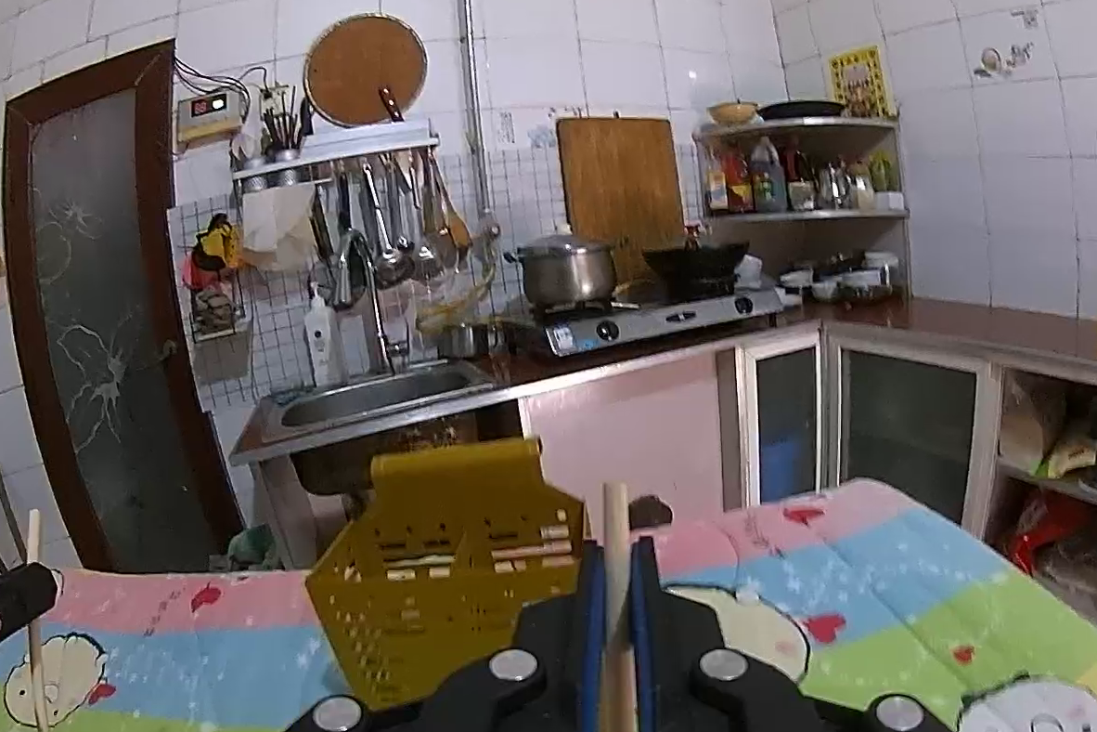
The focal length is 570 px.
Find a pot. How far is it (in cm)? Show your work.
Pixel: (567, 270)
Edge pixels: (522, 274), (612, 262)
Size in pixels = √((612 - 522)² + (274 - 262)²) = 91 px
Actual size ≈ 22.9 cm
Distance from the camera = focal length · actual size / size in pixels = 570 · 22.9 / 91 = 143.4 cm
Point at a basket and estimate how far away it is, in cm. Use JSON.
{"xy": [464, 534], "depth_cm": 33.3}
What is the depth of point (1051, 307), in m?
1.355
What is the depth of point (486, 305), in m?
1.641
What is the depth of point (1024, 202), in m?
1.345
